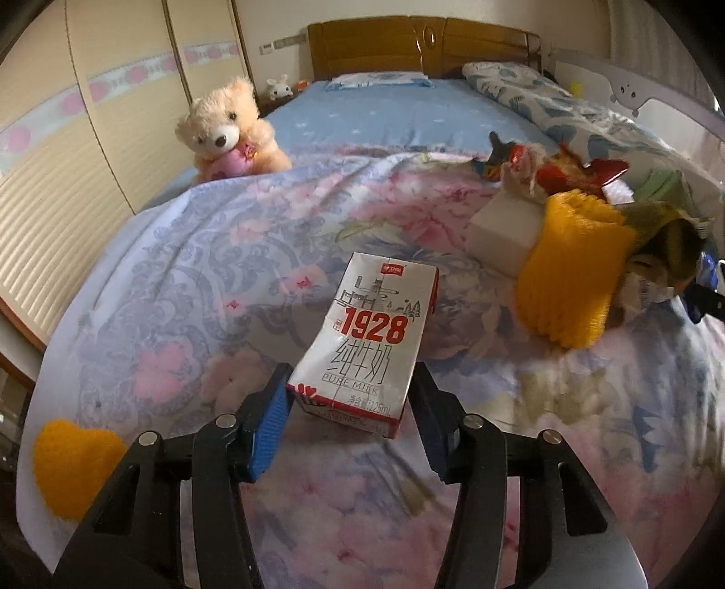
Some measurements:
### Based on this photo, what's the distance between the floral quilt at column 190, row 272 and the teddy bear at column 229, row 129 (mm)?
242

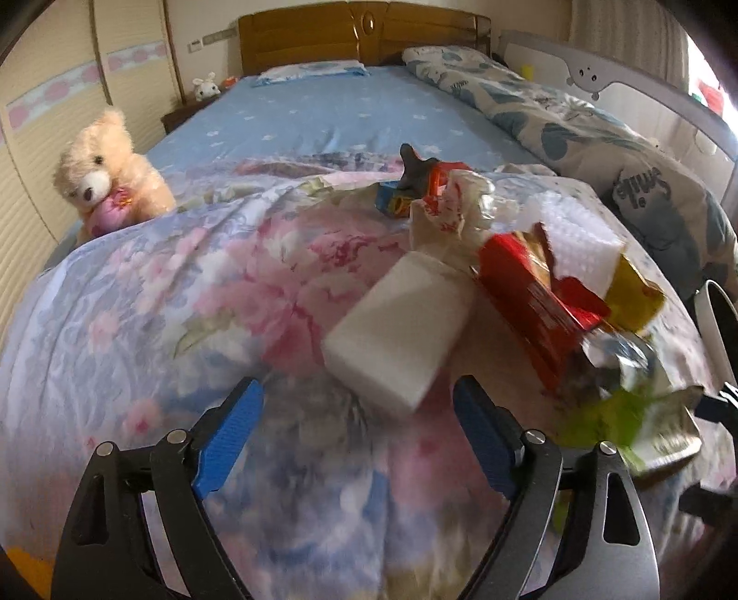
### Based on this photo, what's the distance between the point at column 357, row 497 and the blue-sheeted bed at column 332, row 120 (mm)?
774

